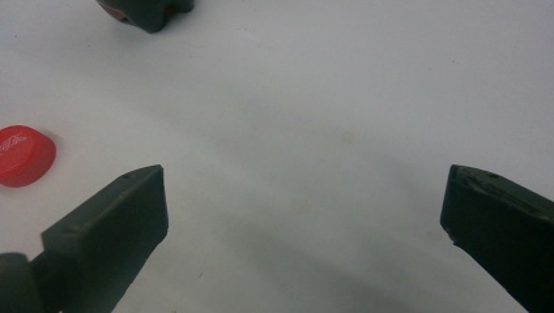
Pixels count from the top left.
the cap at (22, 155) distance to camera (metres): 0.135
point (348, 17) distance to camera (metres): 0.175
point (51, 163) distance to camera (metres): 0.142
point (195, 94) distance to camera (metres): 0.157
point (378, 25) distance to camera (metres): 0.170
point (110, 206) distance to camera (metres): 0.064
